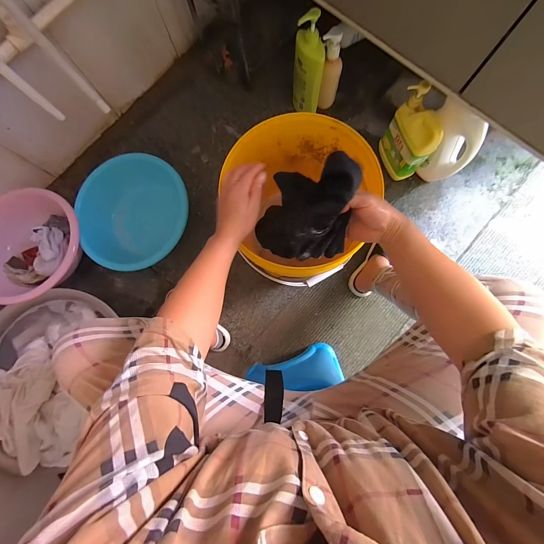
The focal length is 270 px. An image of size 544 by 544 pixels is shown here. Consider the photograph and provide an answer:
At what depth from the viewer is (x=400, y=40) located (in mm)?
643

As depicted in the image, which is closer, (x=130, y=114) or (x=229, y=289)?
(x=229, y=289)

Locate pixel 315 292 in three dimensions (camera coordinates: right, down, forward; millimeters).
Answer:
(136, 62, 824)

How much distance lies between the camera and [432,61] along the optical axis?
0.621 m

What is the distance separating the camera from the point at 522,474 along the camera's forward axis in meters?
0.191

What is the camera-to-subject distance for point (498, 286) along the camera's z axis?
385 mm

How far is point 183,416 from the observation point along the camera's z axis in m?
0.260

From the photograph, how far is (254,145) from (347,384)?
1.583 ft

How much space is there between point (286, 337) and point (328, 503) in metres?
0.611

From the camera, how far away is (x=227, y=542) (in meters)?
0.174

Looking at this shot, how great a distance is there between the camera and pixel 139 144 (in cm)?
91.1

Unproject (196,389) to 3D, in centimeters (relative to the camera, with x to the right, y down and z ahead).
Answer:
(-8.6, 13.3, 29.9)

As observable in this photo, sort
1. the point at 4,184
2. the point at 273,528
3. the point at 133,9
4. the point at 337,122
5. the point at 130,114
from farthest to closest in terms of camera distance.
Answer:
the point at 130,114
the point at 4,184
the point at 133,9
the point at 337,122
the point at 273,528

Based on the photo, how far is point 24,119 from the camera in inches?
27.67

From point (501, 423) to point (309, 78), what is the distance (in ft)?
2.802

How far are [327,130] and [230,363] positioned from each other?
65.8cm

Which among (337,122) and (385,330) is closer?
(337,122)

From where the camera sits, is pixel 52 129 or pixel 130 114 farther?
pixel 130 114

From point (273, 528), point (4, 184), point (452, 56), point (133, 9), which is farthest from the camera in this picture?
point (4, 184)

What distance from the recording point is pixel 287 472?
22.0 cm

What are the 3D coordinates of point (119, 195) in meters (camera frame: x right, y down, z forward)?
(-0.438, -0.219, 0.760)

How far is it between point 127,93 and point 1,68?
17.59 inches
